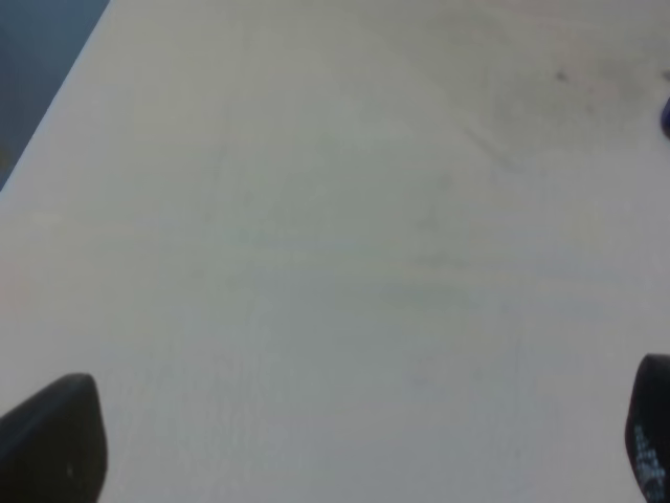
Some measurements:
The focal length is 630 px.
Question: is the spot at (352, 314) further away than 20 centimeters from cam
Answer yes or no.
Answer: yes

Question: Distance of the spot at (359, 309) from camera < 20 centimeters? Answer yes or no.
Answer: no

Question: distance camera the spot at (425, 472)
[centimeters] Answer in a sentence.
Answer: Measured from the camera, the spot at (425, 472) is 33.6 centimeters away.

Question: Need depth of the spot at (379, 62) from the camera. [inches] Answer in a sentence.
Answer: The spot at (379, 62) lies at roughly 19.6 inches from the camera.

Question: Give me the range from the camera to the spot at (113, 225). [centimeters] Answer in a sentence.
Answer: The estimated depth of the spot at (113, 225) from the camera is 40.4 centimeters.

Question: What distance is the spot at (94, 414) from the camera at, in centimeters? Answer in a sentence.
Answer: The z-distance from the camera to the spot at (94, 414) is 12.0 centimeters.

